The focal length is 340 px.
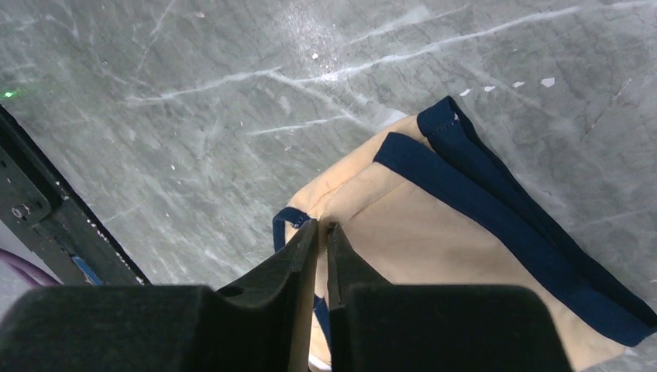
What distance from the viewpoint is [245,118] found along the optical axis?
181 millimetres

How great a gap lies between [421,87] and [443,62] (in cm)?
1.3

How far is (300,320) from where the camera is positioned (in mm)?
83

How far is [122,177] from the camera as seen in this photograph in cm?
24.2

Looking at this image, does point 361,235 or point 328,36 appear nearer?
point 328,36

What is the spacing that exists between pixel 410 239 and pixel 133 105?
0.18m

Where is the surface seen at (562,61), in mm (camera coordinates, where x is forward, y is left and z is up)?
(121, -83, 45)

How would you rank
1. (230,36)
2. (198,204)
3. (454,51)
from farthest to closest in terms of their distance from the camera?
(198,204)
(230,36)
(454,51)

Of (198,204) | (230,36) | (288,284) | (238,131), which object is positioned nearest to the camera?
(288,284)

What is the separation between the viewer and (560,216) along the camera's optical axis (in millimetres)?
146

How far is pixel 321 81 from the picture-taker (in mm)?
157

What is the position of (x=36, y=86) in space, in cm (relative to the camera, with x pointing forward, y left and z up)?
(23.0, 20.6, 6.8)

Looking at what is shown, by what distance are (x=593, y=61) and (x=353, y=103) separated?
0.09 m

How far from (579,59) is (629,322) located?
11.1cm

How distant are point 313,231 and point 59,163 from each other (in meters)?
0.25

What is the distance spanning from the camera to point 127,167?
23.5cm

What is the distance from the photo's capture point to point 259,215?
0.692 feet

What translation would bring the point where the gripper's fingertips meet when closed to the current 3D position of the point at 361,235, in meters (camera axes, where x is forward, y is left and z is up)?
(0.022, -0.019, -0.007)

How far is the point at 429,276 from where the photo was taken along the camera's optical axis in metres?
0.17

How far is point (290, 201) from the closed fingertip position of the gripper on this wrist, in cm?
4.9

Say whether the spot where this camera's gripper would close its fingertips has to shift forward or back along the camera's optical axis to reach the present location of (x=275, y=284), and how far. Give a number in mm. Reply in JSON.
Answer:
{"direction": "back", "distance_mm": 72}

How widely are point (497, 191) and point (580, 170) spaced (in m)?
0.03

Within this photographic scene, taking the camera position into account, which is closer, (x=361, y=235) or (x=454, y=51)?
(x=454, y=51)

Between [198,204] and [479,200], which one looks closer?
[479,200]

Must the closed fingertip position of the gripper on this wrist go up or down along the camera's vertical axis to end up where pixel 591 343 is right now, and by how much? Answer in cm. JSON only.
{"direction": "down", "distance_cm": 5.3}

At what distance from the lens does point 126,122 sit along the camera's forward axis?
0.705ft

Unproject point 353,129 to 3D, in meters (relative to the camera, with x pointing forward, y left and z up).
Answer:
(0.162, -0.009, 0.026)
